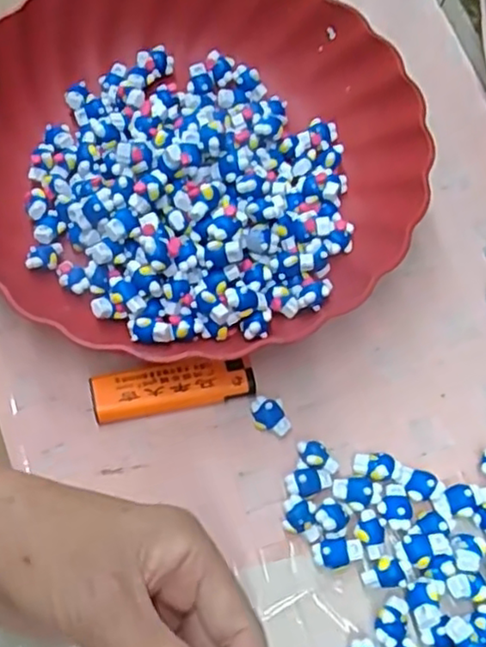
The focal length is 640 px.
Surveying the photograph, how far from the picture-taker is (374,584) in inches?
11.27

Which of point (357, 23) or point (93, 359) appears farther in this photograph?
point (357, 23)

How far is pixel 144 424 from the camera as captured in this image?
1.033 feet

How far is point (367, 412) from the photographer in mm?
331

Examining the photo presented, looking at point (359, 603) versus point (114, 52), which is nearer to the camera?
point (359, 603)

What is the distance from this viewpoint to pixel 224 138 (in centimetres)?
34.8

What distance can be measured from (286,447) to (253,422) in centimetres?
2.0

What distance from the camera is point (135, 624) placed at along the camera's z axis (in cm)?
19.6

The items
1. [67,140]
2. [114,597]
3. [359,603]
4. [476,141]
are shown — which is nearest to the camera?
[114,597]

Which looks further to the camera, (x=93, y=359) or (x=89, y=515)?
(x=93, y=359)

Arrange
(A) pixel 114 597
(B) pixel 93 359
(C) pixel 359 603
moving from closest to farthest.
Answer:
(A) pixel 114 597
(C) pixel 359 603
(B) pixel 93 359

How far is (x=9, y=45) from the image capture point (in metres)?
0.370

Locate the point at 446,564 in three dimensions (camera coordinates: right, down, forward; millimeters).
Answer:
(89, 108, 286)

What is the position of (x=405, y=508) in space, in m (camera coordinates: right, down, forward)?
(0.075, 0.086, 0.300)

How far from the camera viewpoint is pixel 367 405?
0.332 m

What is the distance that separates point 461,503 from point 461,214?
173mm

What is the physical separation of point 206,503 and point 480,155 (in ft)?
0.879

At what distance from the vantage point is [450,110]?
43.0 cm

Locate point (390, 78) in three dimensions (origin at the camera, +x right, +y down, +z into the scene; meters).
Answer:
(0.078, -0.130, 0.375)

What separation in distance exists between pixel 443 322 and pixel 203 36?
0.750 feet

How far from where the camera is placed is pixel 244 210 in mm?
336

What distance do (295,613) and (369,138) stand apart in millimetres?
260

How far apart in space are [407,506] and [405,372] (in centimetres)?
7.3
